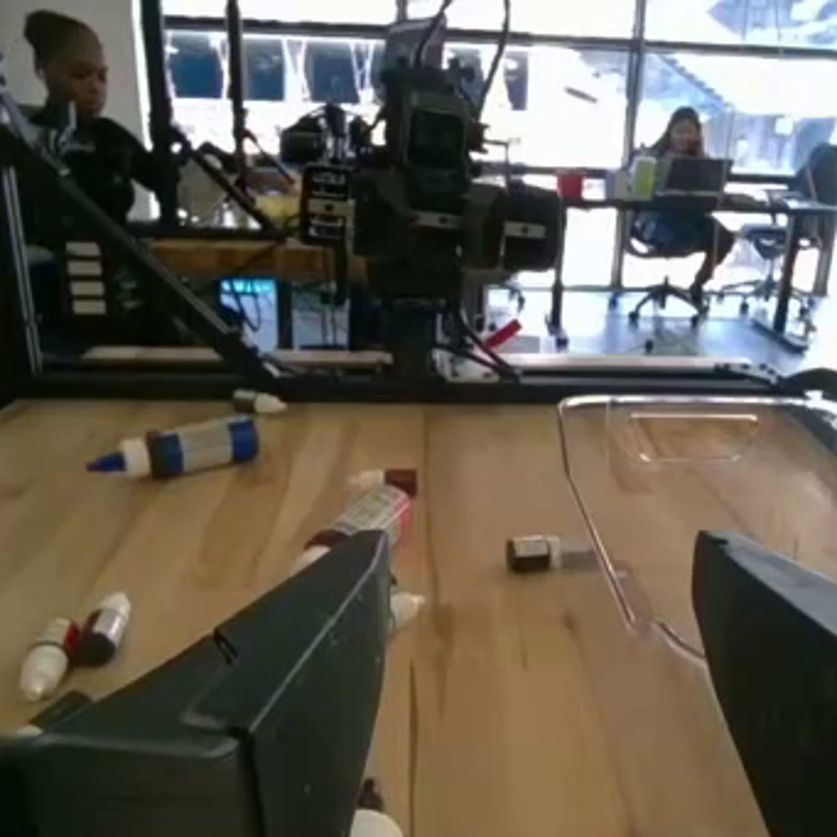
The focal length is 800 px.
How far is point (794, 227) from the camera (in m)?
4.465
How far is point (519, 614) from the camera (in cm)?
43.3
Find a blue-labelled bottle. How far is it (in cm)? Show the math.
Position in the image: (212, 443)
Endpoints: (90, 469), (255, 435)
Apparent size = sqrt((255 - 90)^2 + (469 - 435)^2) = 168 px
Real size ≈ 12.2 cm
Depth = focal length * real size / apparent size = 800 * 12.2 / 168 = 58.1 cm
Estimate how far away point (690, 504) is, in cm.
56.9
